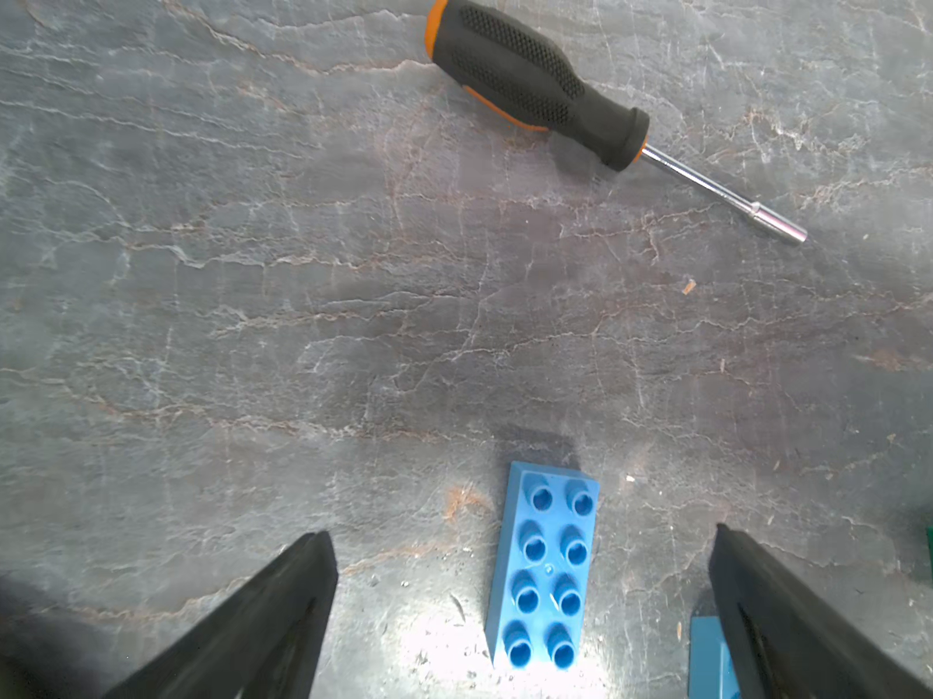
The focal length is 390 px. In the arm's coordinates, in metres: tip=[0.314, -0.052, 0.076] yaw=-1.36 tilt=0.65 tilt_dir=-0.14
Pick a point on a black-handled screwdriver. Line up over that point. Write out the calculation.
Black-handled screwdriver: at (500, 59)
Going straight down, the gripper lands at: (476, 497)
Error right in the picture ~ 0.003 m
Error up in the picture ~ 0.152 m
Picture right, in the arm's axes = (cos(yaw), sin(yaw)) = (cos(-1.36), sin(-1.36)) = (0.209, -0.978)
Picture up, in the arm's axes = (-sin(yaw), cos(yaw)) = (0.978, 0.209)
Move = error right * picture right + error up * picture up = 0.003 * (0.209, -0.978) + 0.152 * (0.978, 0.209) = (0.149, 0.029) m
Target = tip + move = (0.314, -0.052) + (0.149, 0.029) = (0.463, -0.023) m
Distance to move = sqrt(0.149**2 + 0.029**2) = 0.152 m
Lined up before moving (within 0.02 m)? 0.152 >= 0.02, so no
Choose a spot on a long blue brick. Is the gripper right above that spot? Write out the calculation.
Long blue brick: at (535, 615)
Going straight down, the gripper lands at: (476, 497)
Error right in the picture ~ 0.018 m
Error up in the picture ~ -0.035 m
Picture right, in the arm's axes = (cos(yaw), sin(yaw)) = (cos(-1.36), sin(-1.36)) = (0.209, -0.978)
Picture up, in the arm's axes = (-sin(yaw), cos(yaw)) = (0.978, 0.209)
Move = error right * picture right + error up * picture up = 0.018 * (0.209, -0.978) + (-0.035) * (0.978, 0.209) = (-0.030, -0.025) m
Target = tip + move = (0.314, -0.052) + (-0.030, -0.025) = (0.284, -0.077) m
Distance to move = sqrt((-0.030)**2 + (-0.025)**2) = 0.039 m
Lined up (within 0.02 m)? 0.039 >= 0.02, so no
